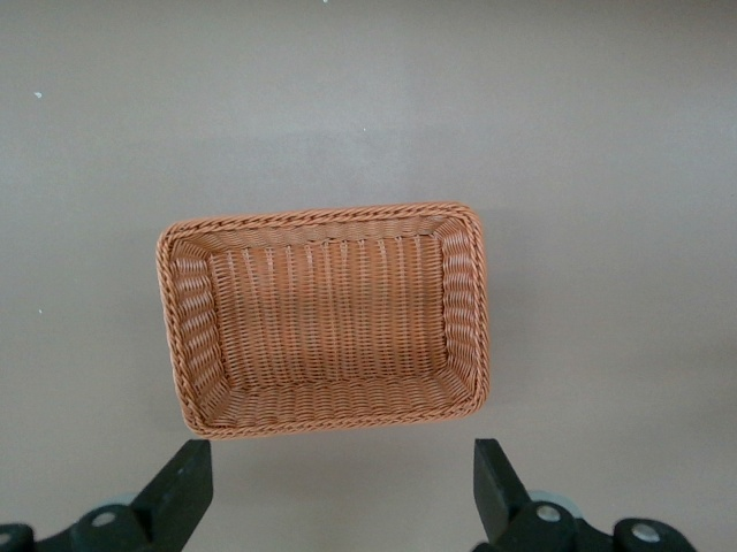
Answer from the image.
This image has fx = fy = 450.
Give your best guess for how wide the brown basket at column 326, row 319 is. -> About 23.7 cm.
